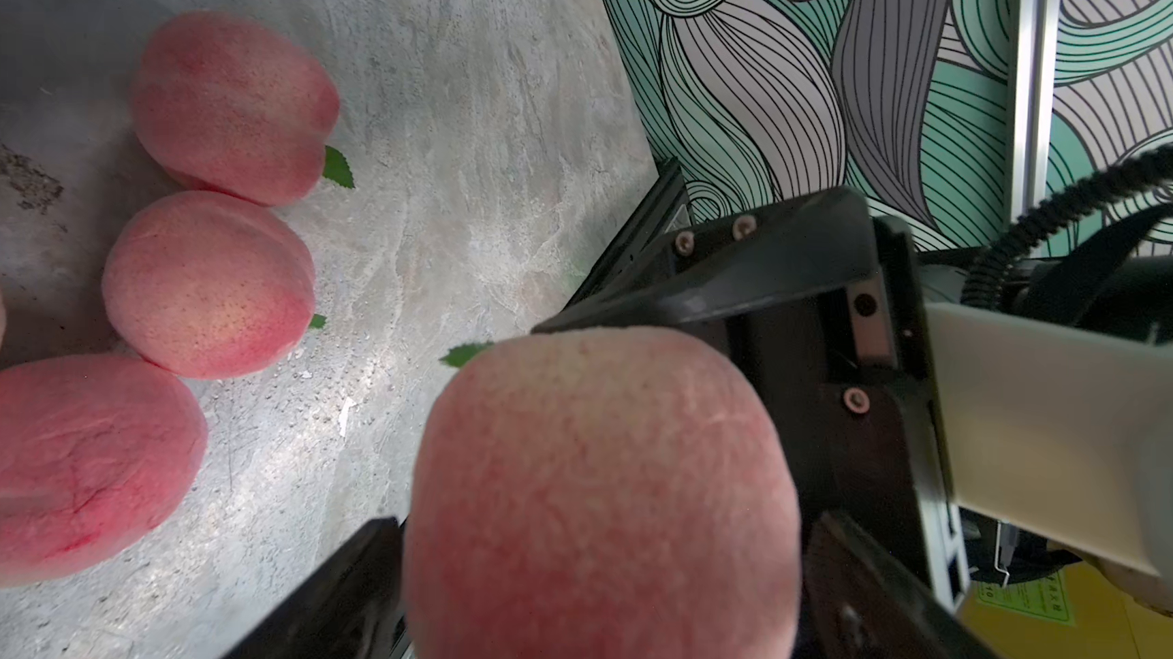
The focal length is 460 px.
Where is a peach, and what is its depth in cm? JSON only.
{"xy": [604, 527], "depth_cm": 6.7}
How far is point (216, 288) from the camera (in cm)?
18.6
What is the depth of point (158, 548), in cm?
21.7
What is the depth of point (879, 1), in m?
0.507
